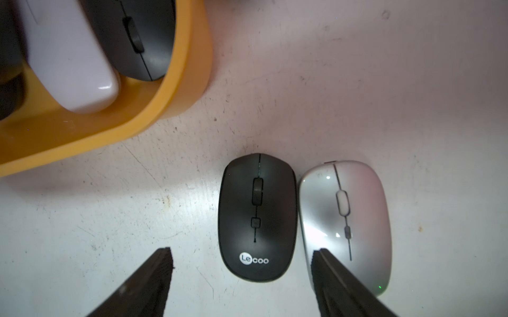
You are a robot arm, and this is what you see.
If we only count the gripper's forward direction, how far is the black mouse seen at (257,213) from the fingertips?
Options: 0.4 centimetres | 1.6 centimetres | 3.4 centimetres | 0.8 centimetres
3.4 centimetres
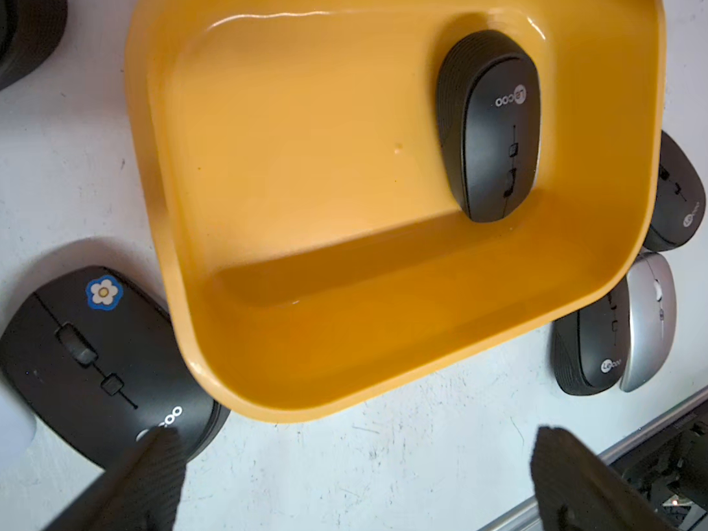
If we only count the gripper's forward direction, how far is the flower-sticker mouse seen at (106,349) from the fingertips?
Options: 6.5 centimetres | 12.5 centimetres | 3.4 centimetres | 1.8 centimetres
6.5 centimetres
